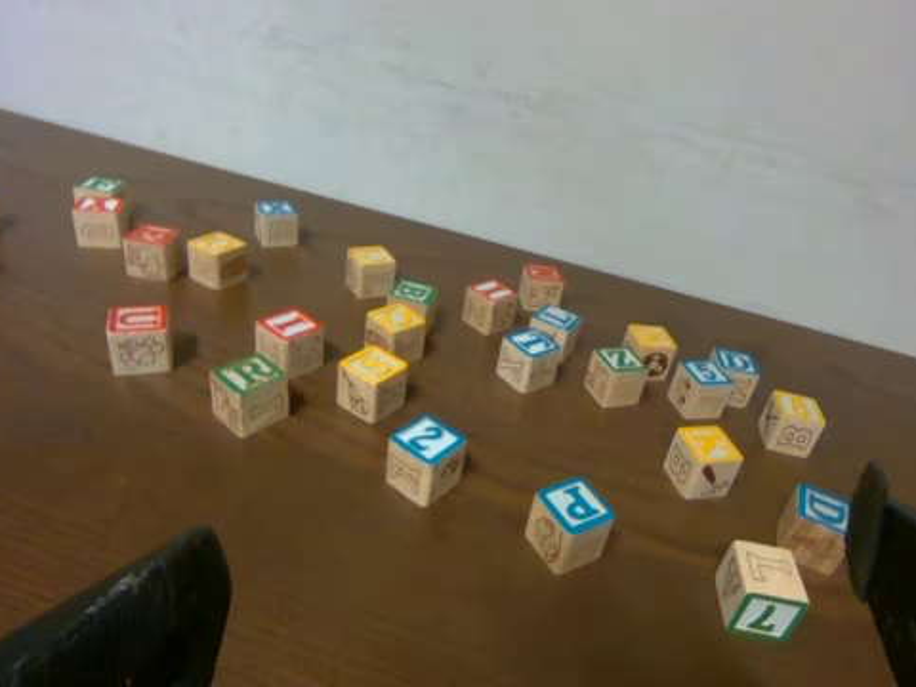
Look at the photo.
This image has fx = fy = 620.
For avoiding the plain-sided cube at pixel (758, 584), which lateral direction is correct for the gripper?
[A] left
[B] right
[A] left
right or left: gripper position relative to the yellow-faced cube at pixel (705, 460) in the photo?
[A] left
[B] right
[A] left
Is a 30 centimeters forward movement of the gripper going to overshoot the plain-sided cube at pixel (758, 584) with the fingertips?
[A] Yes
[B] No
[A] Yes
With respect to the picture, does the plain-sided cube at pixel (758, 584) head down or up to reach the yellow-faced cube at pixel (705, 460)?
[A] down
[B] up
[B] up
